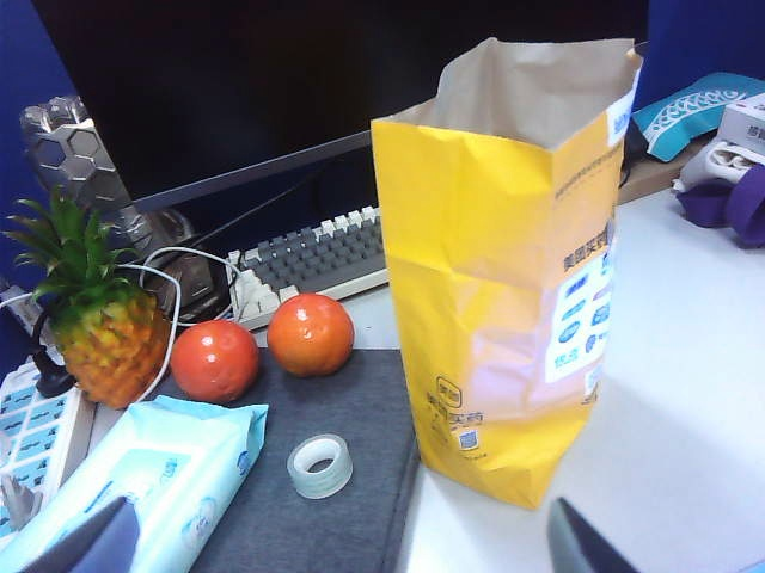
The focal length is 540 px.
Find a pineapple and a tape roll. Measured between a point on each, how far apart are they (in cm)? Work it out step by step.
Pineapple: pixel (105, 326), depth ~ 51.0 cm
Tape roll: pixel (320, 463), depth ~ 41.9 cm
Difference in the image plane ~ 23.5 cm
Depth difference = 51.0 - 41.9 = 9.1 cm
Straight-line distance = sqrt(difference in the image plane**2 + depth difference**2) = sqrt(23.5**2 + 9.1**2) = 25.2 cm
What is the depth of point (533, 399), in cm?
33.4
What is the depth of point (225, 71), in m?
0.515
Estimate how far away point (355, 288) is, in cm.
63.5
